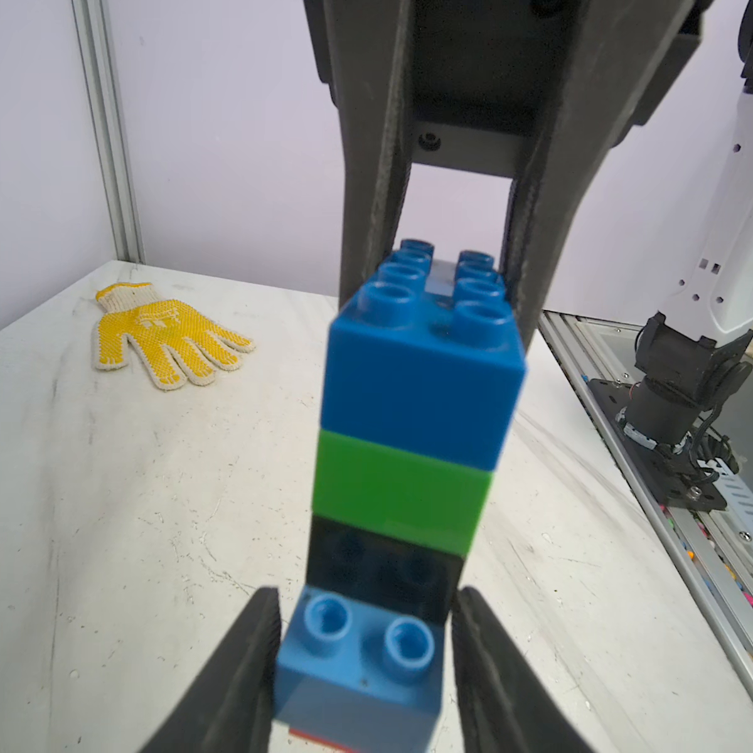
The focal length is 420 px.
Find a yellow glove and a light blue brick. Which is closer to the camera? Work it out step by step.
Yellow glove: pixel (166, 331), depth ~ 53.1 cm
Light blue brick: pixel (359, 654), depth ~ 7.7 cm
Compare the depths: 7.7 < 53.1
Answer: light blue brick
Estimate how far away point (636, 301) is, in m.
0.792
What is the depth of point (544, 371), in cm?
61.1
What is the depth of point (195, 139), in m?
0.665
